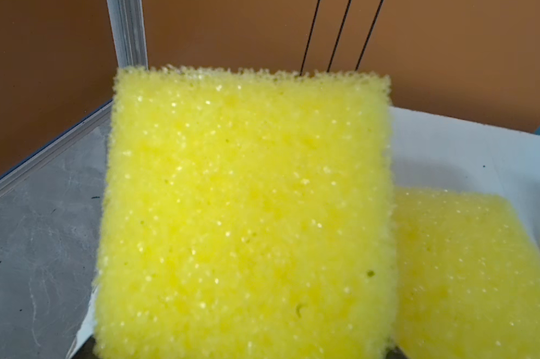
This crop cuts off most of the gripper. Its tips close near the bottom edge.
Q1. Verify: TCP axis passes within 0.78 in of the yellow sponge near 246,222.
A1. No

